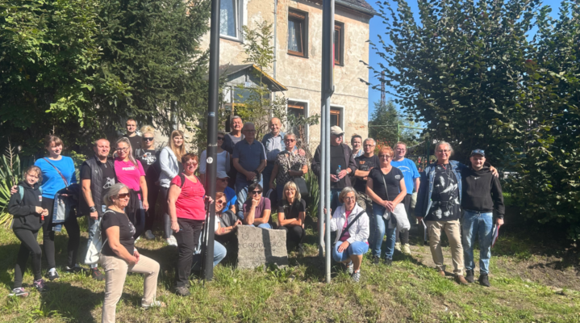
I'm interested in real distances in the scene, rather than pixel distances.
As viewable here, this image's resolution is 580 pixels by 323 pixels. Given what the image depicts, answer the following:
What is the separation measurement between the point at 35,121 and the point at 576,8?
9.51 m

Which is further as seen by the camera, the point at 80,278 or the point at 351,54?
the point at 351,54

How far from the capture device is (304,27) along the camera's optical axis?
16.1 meters

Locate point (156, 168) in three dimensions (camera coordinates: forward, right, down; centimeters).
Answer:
(658, -199, 10)

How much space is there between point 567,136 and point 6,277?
27.9 feet

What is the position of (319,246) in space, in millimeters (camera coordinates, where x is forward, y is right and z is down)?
(5723, 381, 1091)

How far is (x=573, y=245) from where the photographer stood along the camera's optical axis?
25.4ft

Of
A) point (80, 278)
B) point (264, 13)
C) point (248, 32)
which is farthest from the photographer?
point (264, 13)

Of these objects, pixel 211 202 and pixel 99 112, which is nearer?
pixel 211 202

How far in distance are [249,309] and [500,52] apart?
6.27m

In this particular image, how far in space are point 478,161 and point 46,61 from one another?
647cm

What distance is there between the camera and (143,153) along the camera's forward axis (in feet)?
21.8

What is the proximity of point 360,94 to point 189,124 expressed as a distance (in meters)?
9.91

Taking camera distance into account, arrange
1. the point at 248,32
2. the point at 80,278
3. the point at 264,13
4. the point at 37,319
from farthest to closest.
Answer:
the point at 264,13, the point at 248,32, the point at 80,278, the point at 37,319

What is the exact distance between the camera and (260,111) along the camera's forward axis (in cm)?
935

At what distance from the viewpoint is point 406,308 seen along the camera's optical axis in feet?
16.7

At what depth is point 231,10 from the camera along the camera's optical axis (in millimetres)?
14096

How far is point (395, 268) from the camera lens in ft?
20.4

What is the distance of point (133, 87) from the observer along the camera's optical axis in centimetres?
795

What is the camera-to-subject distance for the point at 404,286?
5590 millimetres

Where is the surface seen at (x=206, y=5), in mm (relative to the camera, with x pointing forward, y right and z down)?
(9016, -1713, -3182)

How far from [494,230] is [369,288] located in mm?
2093

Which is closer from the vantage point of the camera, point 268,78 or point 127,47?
point 127,47
